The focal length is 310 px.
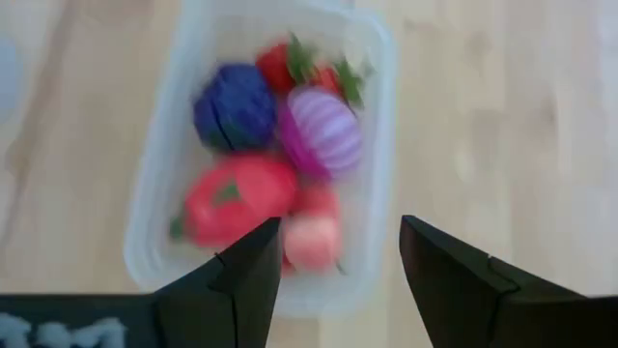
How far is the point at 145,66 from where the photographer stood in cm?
21.1

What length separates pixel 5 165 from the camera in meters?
0.187

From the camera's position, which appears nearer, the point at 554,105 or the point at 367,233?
the point at 367,233

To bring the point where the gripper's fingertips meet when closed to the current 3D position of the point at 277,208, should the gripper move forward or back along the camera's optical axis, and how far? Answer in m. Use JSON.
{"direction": "forward", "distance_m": 0.060}

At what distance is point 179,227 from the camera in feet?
0.543

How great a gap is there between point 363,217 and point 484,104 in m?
0.139

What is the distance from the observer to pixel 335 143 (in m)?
0.169

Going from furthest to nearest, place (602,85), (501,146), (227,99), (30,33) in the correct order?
(602,85) > (501,146) > (30,33) > (227,99)

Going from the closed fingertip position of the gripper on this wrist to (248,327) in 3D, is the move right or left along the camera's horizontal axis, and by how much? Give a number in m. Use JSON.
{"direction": "left", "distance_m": 0.024}

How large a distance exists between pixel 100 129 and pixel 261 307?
184 mm

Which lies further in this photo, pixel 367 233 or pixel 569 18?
pixel 569 18

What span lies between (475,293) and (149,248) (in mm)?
141

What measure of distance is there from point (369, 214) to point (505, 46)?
0.191 meters

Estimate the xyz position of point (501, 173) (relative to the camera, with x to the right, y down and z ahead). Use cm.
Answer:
(15.0, -0.2, 24.1)

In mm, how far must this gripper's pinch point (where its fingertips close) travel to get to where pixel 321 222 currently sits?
57

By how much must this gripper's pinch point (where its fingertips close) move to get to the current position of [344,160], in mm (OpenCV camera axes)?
(9, -27, 62)

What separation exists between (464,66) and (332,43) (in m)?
0.111

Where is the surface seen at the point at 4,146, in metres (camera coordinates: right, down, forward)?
(-0.185, -0.018, 0.189)

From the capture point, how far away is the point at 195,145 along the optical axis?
206 millimetres

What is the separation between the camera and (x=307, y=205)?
7.09 inches

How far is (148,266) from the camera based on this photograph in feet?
0.465

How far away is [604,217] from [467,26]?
190 mm

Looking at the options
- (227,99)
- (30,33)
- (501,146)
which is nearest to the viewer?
(227,99)

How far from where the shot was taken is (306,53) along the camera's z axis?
0.201 meters

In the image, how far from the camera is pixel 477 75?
10.01 inches

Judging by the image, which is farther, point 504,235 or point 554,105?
point 554,105

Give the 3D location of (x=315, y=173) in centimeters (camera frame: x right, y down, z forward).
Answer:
(0.3, -0.1, 17.2)
